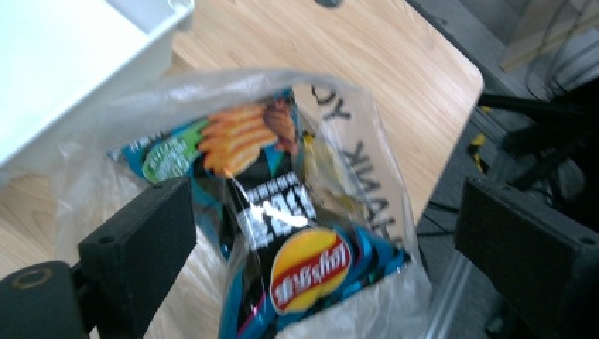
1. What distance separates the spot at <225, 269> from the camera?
Looks like 27.1 centimetres.
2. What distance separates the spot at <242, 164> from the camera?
Looks like 19.7 centimetres.
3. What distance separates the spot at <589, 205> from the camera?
Looks like 109.8 centimetres.
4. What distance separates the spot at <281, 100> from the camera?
Looks like 25.8 centimetres.
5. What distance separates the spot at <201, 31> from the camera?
Looks like 31.8 centimetres.
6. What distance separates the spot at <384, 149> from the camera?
Looks like 26.8 centimetres.
